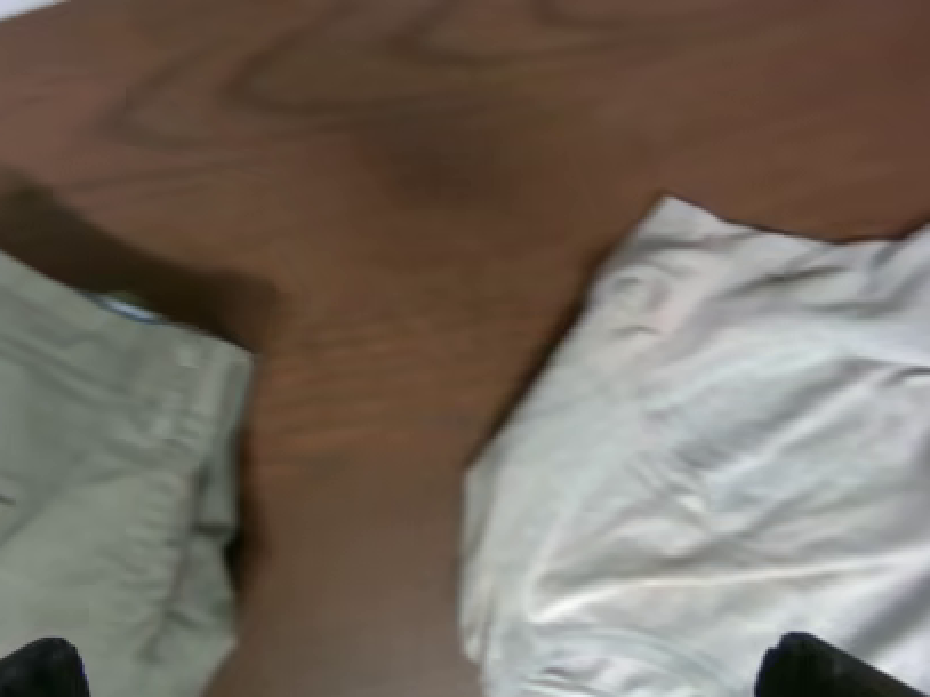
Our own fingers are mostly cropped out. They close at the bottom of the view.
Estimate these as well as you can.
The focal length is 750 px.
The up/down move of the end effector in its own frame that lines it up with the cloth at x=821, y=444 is 0.133 m down.
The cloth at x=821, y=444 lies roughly 0.405 m from the fingertips.
